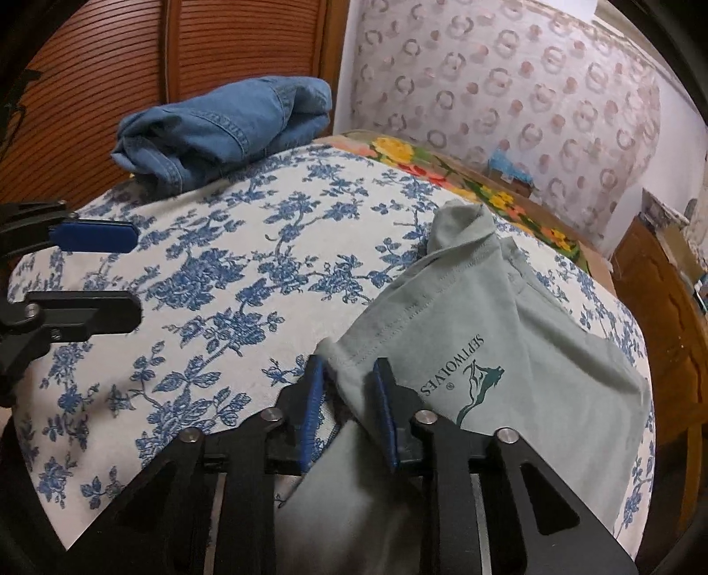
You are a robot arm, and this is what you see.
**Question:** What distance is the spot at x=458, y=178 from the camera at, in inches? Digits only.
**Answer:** 41.4

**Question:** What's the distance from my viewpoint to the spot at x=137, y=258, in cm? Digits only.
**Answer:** 17.2

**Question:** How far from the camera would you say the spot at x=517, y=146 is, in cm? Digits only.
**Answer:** 138.1

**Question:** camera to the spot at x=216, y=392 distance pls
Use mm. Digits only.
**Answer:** 119

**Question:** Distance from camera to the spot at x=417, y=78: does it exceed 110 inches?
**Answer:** no

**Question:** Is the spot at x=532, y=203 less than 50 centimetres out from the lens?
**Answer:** no

